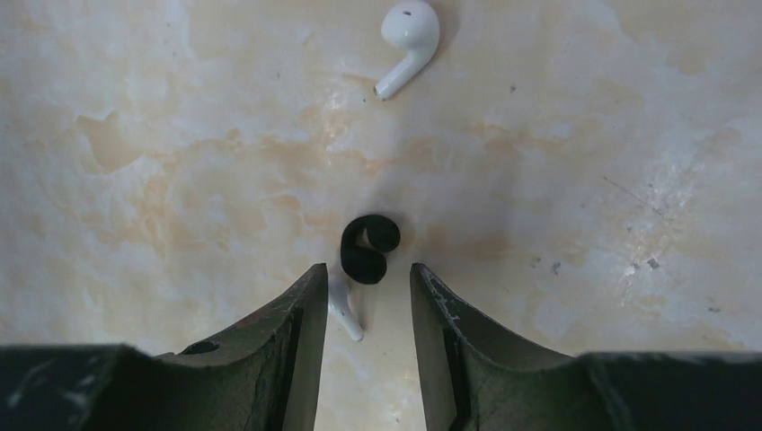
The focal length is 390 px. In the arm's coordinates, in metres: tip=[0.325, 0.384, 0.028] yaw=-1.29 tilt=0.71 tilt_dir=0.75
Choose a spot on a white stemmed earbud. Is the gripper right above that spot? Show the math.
White stemmed earbud: at (340, 310)
Where the gripper would land: (371, 271)
Error right in the picture ≈ -0.013 m
Error up in the picture ≈ -0.018 m
Picture right, in the arm's axes = (cos(yaw), sin(yaw)) = (cos(-1.29), sin(-1.29)) = (0.277, -0.961)
Picture up, in the arm's axes = (-sin(yaw), cos(yaw)) = (0.961, 0.277)
Move = error right × picture right + error up × picture up = -0.013 × (0.277, -0.961) + (-0.018) × (0.961, 0.277) = (-0.021, 0.008) m
Target = tip + move = (0.325, 0.384) + (-0.021, 0.008) = (0.304, 0.392) m
Length of the move = √((-0.021)² + 0.008²) = 0.022 m
Lined up (within 0.02 m)? 0.022 ≥ 0.02, so no
